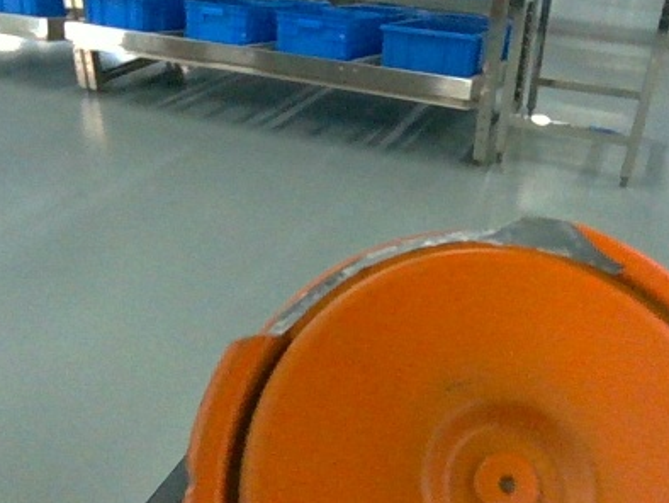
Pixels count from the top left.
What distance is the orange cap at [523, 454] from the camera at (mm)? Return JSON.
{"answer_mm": 86}

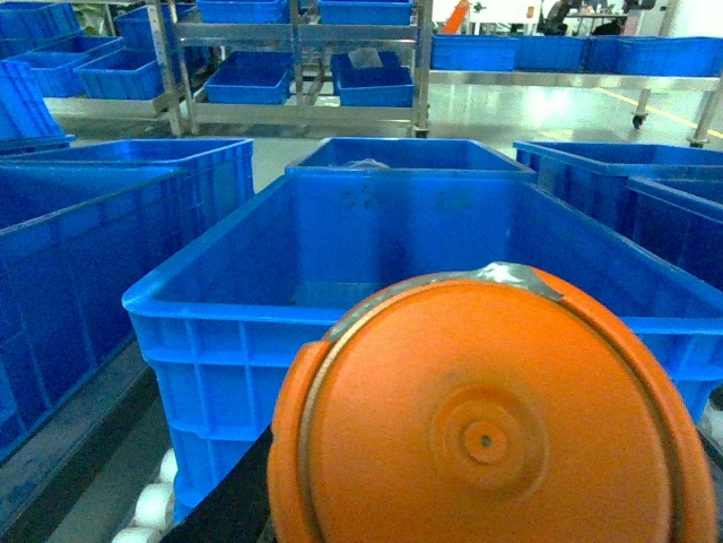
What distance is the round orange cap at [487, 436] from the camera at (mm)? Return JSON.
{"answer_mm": 71}

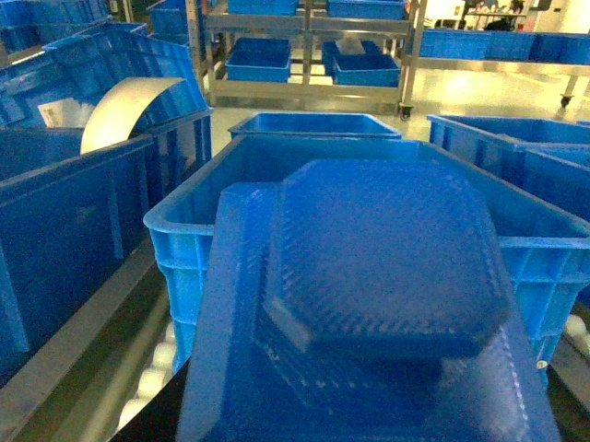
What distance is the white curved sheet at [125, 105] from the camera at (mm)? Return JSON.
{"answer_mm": 558}

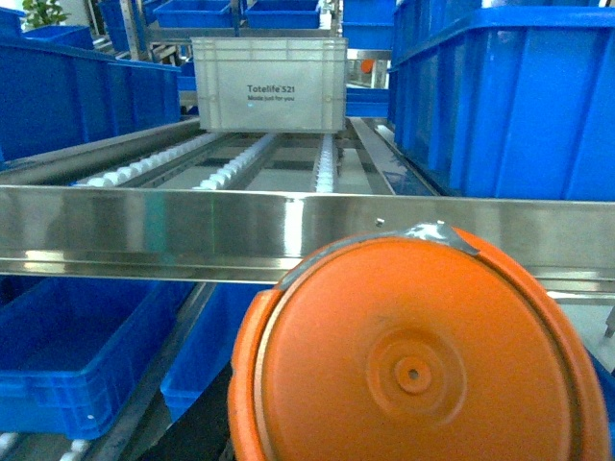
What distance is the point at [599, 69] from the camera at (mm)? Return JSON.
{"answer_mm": 322}

